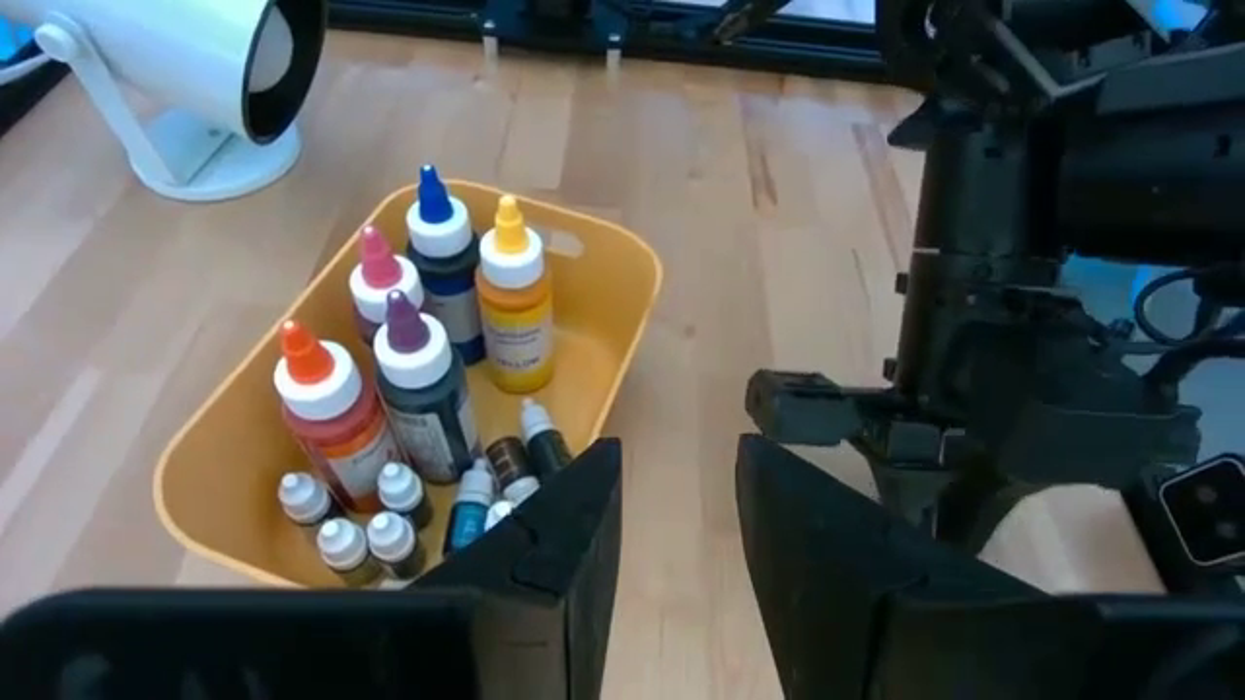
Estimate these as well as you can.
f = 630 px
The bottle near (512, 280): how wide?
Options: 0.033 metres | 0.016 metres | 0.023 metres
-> 0.033 metres
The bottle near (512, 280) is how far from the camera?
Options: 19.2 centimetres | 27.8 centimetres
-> 27.8 centimetres
